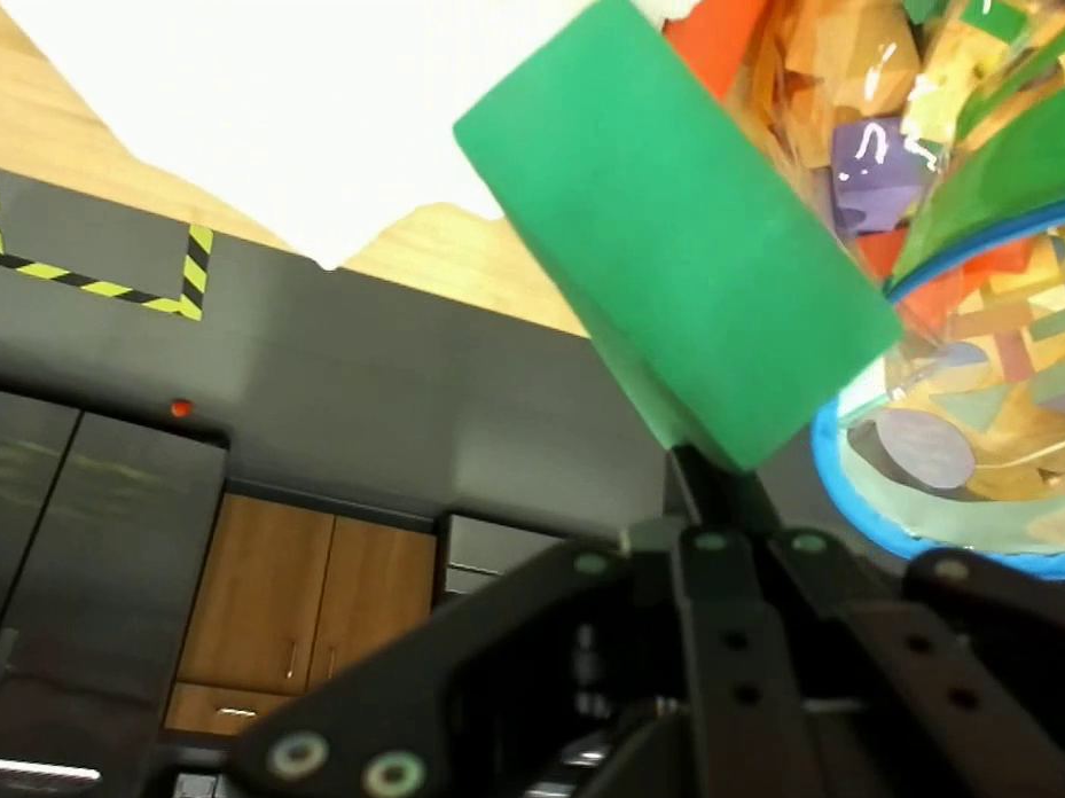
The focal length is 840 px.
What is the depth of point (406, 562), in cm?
265.3
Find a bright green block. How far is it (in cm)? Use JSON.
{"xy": [727, 305], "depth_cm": 14.3}
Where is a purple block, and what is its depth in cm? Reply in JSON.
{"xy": [879, 173], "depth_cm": 41.5}
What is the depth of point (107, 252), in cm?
181.3
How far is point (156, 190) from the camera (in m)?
0.54
